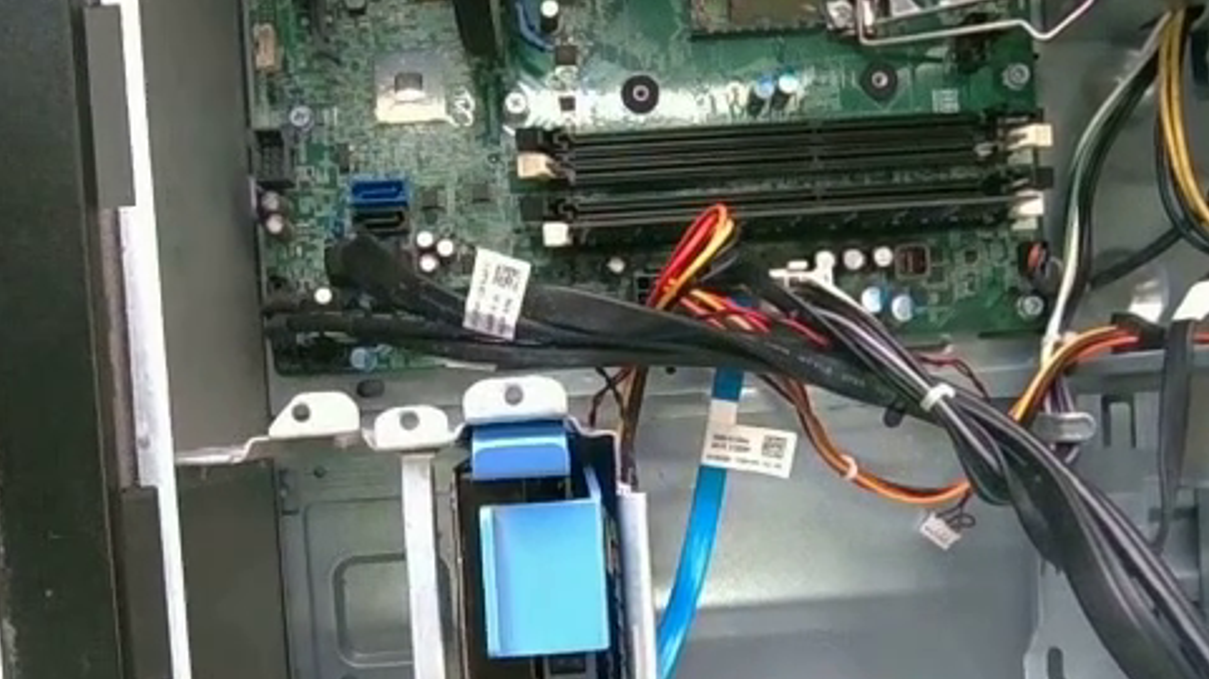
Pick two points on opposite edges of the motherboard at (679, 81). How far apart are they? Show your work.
Physical span ≈ 24.2 cm
Endpoints: (250, 81), (1034, 81)
Apparent span = 1034 - 250 = 784 px
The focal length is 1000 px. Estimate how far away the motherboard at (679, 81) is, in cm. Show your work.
Depth = focal length × physical span / apparent span = 1000 × 24.2 / 784 = 30.9 cm
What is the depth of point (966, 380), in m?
0.314
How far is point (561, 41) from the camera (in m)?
0.307
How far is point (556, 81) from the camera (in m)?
0.307
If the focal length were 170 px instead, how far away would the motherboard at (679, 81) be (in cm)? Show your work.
Depth = focal length × physical span / apparent span = 170 × 24.2 / 784 = 5.2 cm
